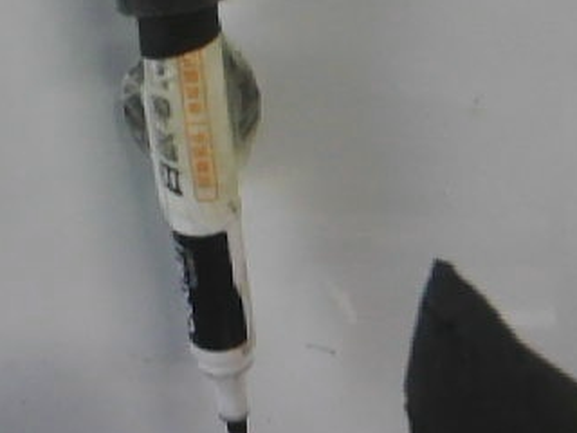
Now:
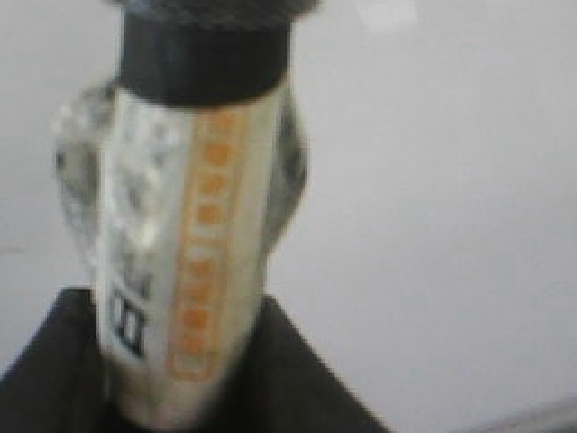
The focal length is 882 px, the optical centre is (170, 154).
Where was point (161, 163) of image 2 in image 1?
moved
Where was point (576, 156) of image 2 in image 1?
out of view
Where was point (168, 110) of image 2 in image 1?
moved
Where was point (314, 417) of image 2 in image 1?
on the gripper
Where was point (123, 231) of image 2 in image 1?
moved
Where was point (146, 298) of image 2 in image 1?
moved
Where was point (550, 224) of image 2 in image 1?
out of view
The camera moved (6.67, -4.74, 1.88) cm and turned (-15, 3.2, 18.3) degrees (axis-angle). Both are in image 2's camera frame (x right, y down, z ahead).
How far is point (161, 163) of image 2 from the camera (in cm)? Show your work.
In image 1: it moved, so can't triangulate
Estimated depth ≈ 8.0 cm
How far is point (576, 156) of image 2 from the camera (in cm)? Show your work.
In image 1: out of view, so can't triangulate
Estimated depth ≈ 22.3 cm
